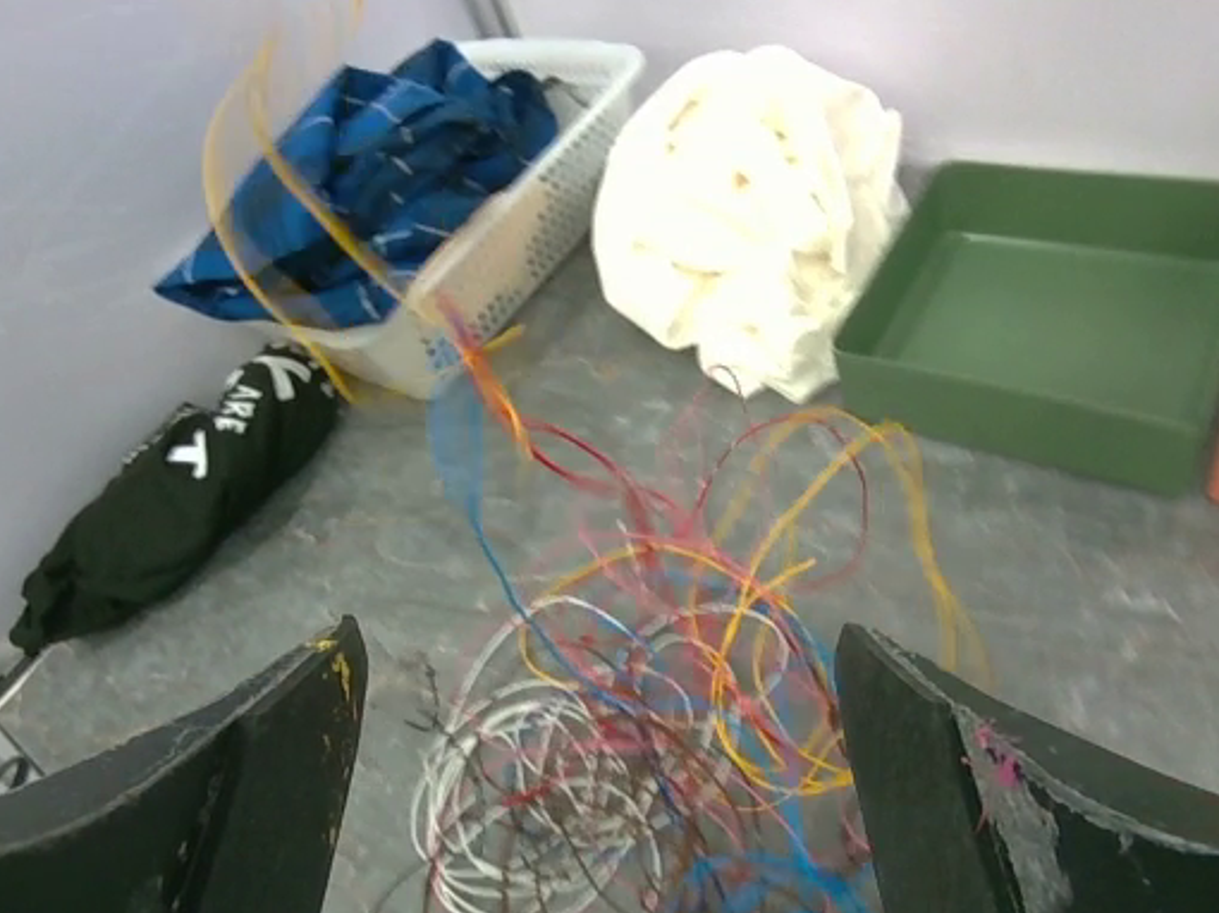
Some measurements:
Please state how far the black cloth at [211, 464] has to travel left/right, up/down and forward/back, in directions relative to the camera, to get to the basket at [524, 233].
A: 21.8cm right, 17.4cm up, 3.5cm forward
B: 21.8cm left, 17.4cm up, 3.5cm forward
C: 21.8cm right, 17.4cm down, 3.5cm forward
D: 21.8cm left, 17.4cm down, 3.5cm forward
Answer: A
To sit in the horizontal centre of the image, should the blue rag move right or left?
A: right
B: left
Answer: A
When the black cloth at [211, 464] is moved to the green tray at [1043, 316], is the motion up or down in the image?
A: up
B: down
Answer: A
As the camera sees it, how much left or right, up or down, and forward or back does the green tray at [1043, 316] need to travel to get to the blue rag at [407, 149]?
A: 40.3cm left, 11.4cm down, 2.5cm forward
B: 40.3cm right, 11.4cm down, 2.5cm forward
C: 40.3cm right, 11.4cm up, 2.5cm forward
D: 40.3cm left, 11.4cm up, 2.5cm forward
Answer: D
